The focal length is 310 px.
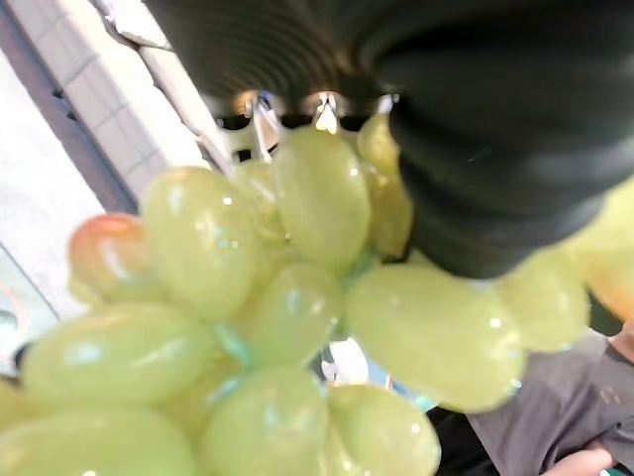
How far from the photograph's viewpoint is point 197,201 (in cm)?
7.6

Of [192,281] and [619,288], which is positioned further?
[619,288]

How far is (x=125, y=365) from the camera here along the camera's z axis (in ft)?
0.22

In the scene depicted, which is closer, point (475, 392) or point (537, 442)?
point (475, 392)

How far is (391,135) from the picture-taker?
0.06m

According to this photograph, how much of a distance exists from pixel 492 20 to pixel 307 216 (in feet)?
0.18

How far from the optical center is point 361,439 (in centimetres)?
7.9

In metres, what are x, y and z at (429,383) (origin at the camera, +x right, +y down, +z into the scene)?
(0.025, 0.029, 0.072)

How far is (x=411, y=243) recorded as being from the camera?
0.08m

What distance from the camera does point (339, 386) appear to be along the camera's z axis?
94 millimetres

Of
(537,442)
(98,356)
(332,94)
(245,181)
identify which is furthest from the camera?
(537,442)

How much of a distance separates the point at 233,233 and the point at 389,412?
0.06 meters

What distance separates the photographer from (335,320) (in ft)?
0.27

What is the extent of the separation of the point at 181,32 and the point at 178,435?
0.287ft

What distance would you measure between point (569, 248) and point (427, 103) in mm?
73

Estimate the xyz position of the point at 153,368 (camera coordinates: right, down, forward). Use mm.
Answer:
(-38, 25, 69)

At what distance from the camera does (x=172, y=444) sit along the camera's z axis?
0.07 metres

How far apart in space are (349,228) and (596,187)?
0.05 m

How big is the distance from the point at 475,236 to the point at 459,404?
41 millimetres

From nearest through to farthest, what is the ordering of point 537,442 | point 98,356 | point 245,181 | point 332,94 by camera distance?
point 98,356
point 332,94
point 245,181
point 537,442

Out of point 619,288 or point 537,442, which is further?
point 537,442

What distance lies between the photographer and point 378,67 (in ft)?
0.18

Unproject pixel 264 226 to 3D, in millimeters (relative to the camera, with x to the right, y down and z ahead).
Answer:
(-18, -10, 95)
